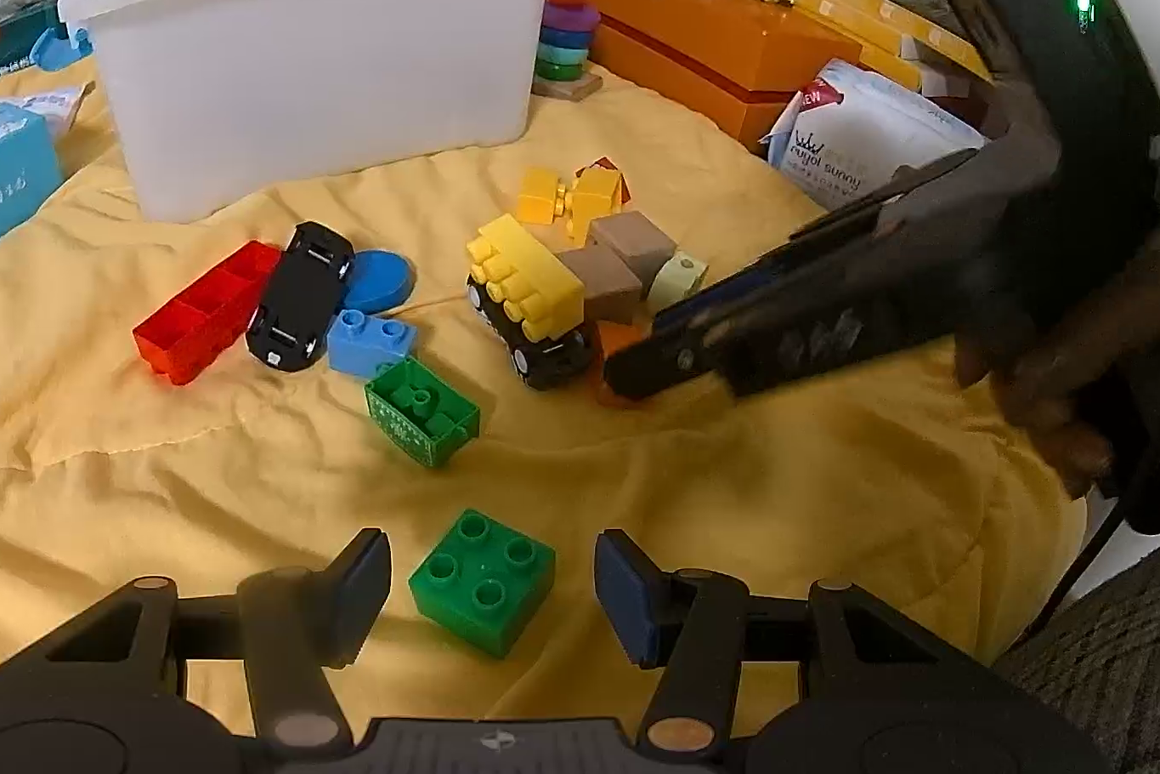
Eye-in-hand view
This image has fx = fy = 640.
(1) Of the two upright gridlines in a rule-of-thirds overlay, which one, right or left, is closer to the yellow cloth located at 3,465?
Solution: left
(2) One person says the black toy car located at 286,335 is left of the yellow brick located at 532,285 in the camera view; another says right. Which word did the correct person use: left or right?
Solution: left
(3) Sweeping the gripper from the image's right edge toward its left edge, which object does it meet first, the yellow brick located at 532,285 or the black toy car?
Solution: the yellow brick
